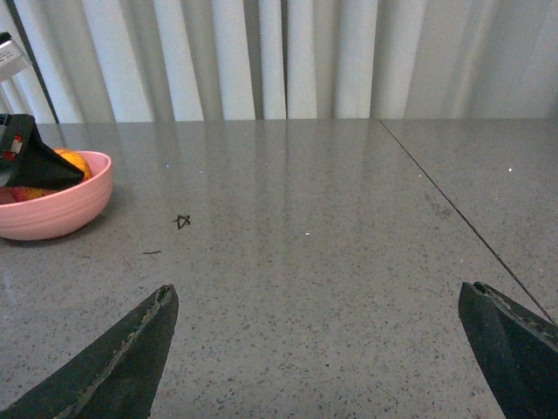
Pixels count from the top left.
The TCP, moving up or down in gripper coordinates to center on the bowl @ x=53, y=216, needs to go 82 mm down.
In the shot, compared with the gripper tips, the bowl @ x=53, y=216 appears higher.
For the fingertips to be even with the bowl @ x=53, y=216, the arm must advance 182 mm.
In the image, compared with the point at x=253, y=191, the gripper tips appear lower.
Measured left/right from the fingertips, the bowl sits 205 mm to the left.
